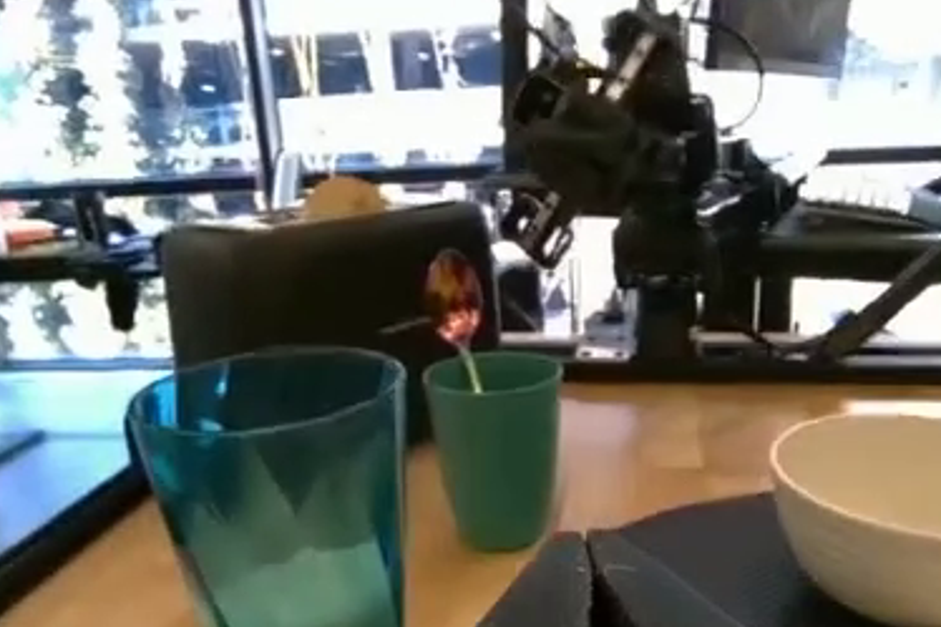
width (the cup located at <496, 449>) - 7 centimeters
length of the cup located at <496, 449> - 12 centimeters
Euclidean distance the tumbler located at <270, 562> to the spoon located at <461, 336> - 27 centimeters
